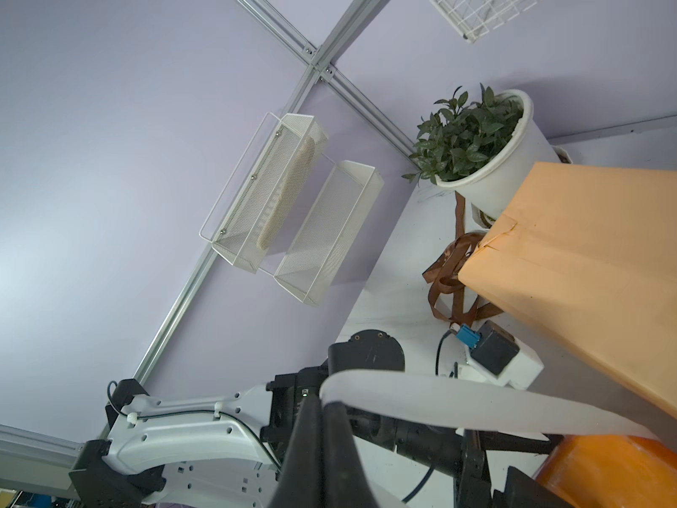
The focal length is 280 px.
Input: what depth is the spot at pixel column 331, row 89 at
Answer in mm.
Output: 722 mm
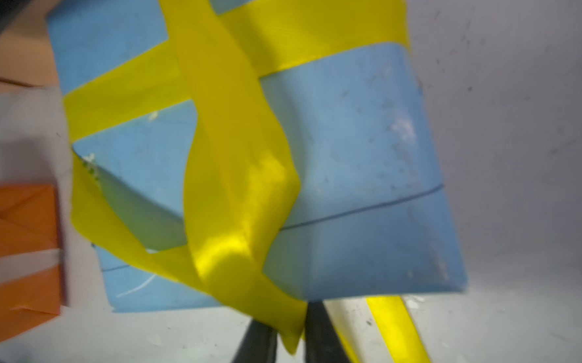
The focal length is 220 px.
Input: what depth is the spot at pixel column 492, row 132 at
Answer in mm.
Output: 110 mm
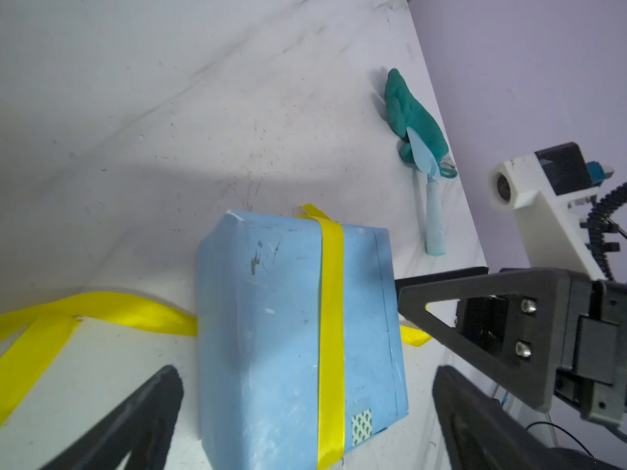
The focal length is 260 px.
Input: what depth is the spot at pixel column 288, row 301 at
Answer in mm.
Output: 149 mm
